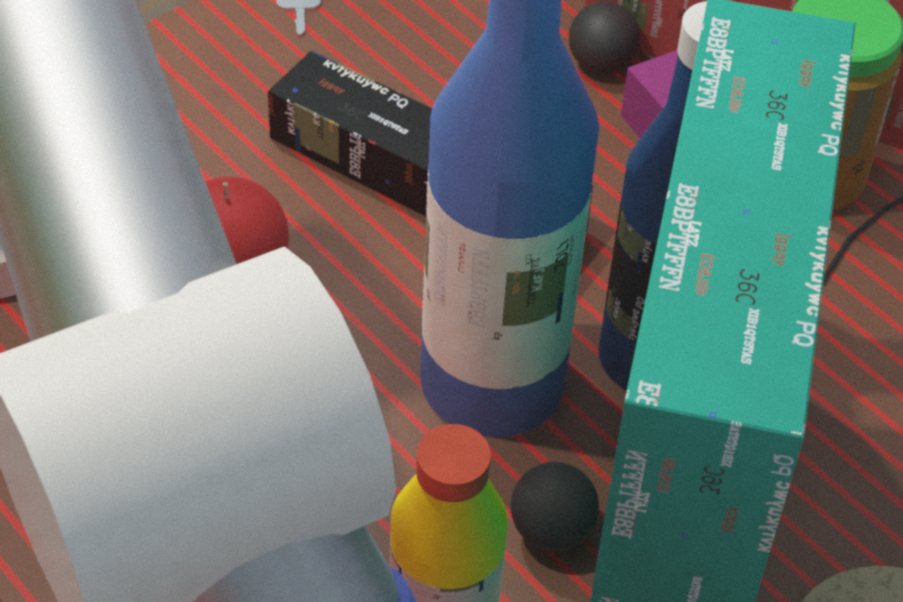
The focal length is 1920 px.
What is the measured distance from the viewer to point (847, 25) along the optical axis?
30.62 inches

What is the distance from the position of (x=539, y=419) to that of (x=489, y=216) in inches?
6.36

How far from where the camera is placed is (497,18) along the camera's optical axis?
80.1cm

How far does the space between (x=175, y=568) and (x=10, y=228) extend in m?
0.12

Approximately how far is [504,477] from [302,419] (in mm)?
481

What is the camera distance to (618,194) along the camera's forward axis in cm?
109.1

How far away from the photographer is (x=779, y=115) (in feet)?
2.44

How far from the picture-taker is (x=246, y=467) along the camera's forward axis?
0.48 metres

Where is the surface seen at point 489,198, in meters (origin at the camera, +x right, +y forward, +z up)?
(0.017, 0.845, 0.045)

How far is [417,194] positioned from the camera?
106.4 cm

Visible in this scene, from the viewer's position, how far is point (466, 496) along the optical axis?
77.6 cm

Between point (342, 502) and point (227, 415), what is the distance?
0.04 metres

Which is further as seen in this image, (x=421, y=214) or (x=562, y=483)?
(x=421, y=214)

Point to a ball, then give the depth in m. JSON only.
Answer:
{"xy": [604, 37], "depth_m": 1.124}

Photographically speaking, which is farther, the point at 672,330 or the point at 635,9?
the point at 635,9

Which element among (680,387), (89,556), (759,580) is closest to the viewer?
(89,556)

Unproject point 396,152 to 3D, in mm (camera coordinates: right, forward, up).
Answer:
(-30, 1052, 81)

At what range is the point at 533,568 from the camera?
0.93 metres
